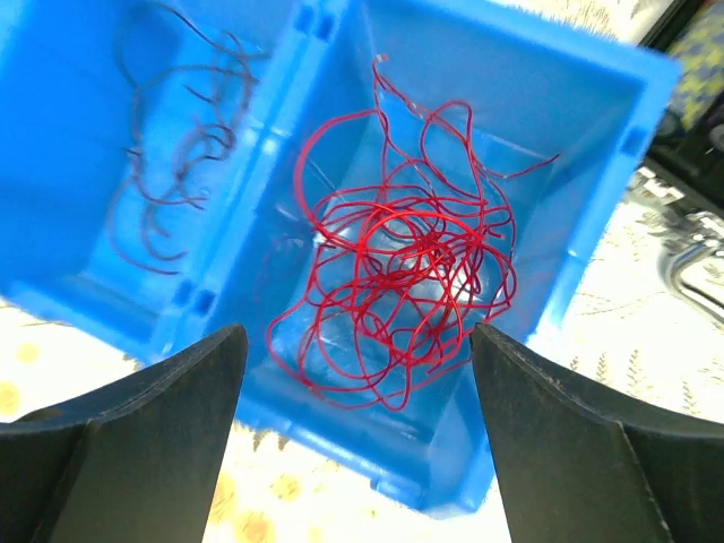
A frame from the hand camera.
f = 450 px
Along the viewing direction, how far away is the point at (25, 63)?
A) 0.228 m
B) 0.343 m
Answer:
A)
Along the viewing direction, how far away is the point at (493, 263)?
A) 0.290 m
B) 0.033 m
C) 0.068 m
D) 0.140 m
Answer:
A)
Along the viewing direction, how far away is the point at (657, 57)?
A) 0.347 m
B) 0.179 m
C) 0.092 m
Answer:
B)
Along the viewing direction, how far away is the point at (367, 78)?
A) 0.256 m
B) 0.509 m
C) 0.129 m
D) 1.014 m
Answer:
A)
Along the viewing direction, how far away is the point at (244, 246)?
A) 0.530 m
B) 0.201 m
C) 0.326 m
D) 0.124 m
Answer:
B)
